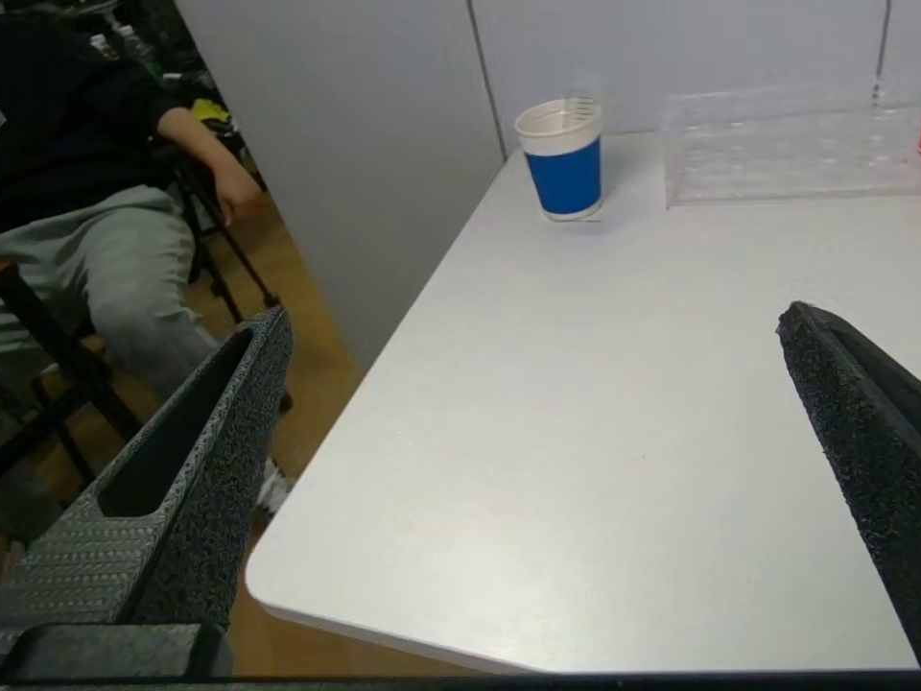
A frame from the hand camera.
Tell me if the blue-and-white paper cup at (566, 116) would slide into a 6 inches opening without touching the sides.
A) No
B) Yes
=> B
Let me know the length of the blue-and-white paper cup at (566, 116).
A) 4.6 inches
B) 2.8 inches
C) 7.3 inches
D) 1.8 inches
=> A
